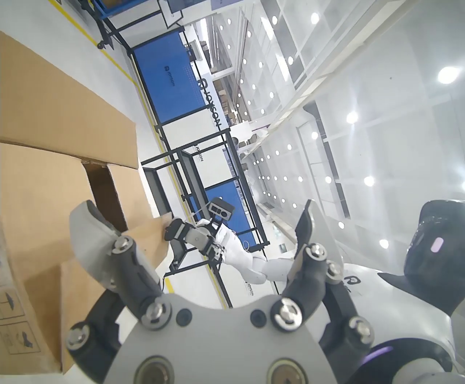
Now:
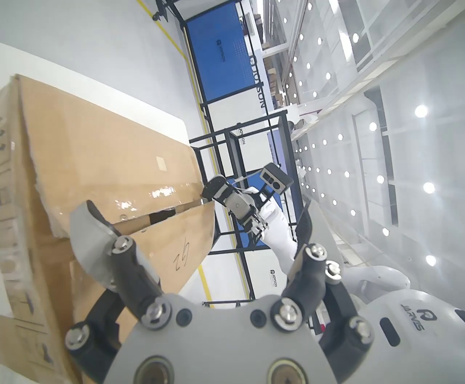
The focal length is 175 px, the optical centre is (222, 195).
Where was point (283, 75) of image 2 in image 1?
[232, 95]
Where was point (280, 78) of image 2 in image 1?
[231, 98]
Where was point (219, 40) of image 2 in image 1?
[167, 66]
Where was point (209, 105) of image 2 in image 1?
[164, 127]
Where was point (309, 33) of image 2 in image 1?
[251, 57]
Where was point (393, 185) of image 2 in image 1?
[339, 183]
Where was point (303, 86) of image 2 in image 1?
[251, 105]
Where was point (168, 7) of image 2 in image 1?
[113, 36]
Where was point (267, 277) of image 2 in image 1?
[243, 287]
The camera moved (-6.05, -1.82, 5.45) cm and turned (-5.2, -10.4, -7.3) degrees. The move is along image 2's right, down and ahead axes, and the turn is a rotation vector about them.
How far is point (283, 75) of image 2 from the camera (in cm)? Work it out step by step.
Match in image 1: (232, 95)
Lens distortion: small
With the camera's turn undone = (232, 95) rotated by (5.2, 10.4, 7.3) degrees = (281, 73)
Disparity in x = 281 - 283 = -2 px, too small to triangulate
Depth ~ 490.1 cm
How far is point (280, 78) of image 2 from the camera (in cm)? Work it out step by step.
Match in image 1: (231, 98)
Lens distortion: small
With the camera's turn undone = (231, 98) rotated by (5.2, 10.4, 7.3) degrees = (280, 77)
Disparity in y = 77 - 78 = -1 px, too small to triangulate
Depth ~ 492.0 cm
